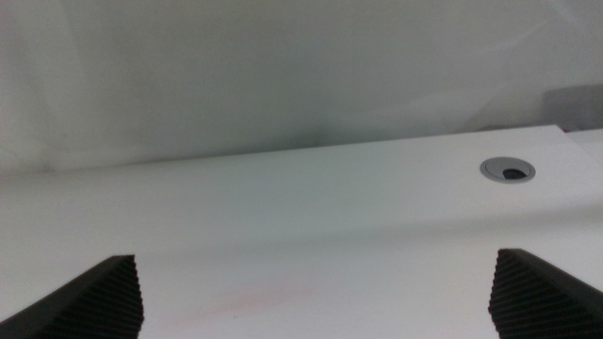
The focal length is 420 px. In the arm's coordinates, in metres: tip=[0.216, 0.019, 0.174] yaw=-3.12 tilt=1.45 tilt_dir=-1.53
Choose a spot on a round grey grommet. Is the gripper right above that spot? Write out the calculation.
Round grey grommet: pixel (505, 169)
Going straight down, the gripper lands: below the image
Offset right in the image ≈ 0.206 m
Offset up in the image ≈ 0.338 m
Image right, in the arm's axes = (cos(yaw), sin(yaw)) = (cos(-3.12), sin(-3.12)) = (-1.000, -0.022)
Image up, in the arm's axes = (-sin(yaw), cos(yaw)) = (0.022, -1.000)
Move = offset right * image right + offset up * image up = 0.206 * (-1.000, -0.022) + 0.338 * (0.022, -1.000) = (-0.199, -0.343) m
Target = tip + move = (0.216, 0.019) + (-0.199, -0.343) = (0.017, -0.324) m
Distance to move = sqrt((-0.199)^2 + (-0.343)^2) = 0.397 m
Lined up (within 0.02 m)? 0.397 >= 0.02, so no
